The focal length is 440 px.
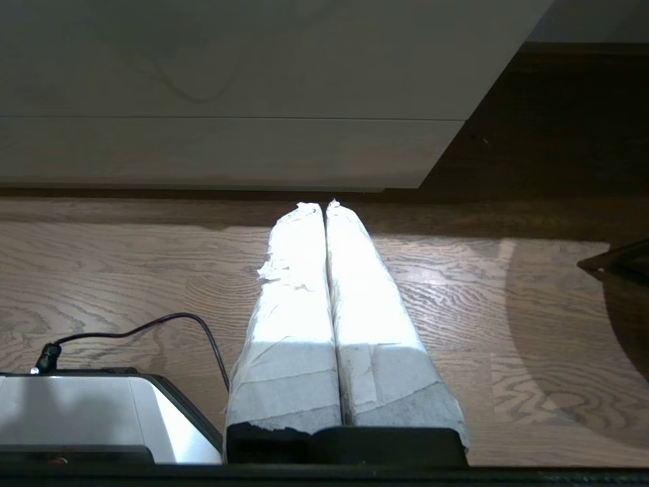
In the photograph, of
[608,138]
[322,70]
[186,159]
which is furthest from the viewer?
[608,138]

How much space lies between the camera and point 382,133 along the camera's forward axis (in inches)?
24.76

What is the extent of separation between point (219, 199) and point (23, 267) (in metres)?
0.429

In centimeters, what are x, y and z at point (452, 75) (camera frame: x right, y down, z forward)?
(14.2, -18.8, 50.1)

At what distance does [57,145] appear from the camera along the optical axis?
65.0cm

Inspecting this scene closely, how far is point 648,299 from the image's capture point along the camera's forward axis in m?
0.902

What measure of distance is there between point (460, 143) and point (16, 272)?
0.964m

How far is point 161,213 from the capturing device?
886 mm

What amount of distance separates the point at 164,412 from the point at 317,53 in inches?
18.96

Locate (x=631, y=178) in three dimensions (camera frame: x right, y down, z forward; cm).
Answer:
(63.1, -13.3, 95.4)

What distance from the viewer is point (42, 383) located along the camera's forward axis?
55.5 cm

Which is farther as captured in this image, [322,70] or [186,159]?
[186,159]

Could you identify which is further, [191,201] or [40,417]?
[191,201]

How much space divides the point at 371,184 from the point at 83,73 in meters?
0.496

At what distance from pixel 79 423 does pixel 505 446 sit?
707mm

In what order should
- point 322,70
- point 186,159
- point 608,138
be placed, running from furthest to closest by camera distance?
point 608,138 > point 186,159 > point 322,70

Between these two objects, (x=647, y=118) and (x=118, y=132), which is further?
(x=647, y=118)

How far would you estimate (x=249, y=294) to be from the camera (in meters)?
0.848

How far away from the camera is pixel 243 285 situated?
33.57 inches

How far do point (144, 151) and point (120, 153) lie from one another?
46 mm

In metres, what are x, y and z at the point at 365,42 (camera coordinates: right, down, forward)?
(0.040, -0.204, 0.447)

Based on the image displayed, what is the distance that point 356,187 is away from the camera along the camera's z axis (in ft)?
2.709

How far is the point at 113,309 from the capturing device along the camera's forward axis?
82.7 cm
